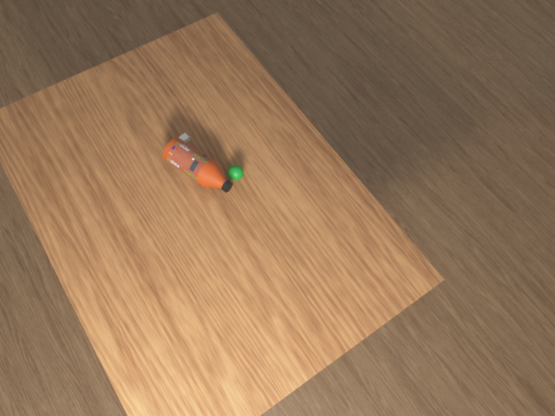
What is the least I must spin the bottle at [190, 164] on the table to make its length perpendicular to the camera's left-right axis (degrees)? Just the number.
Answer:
58
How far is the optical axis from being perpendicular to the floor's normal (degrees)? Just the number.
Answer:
64
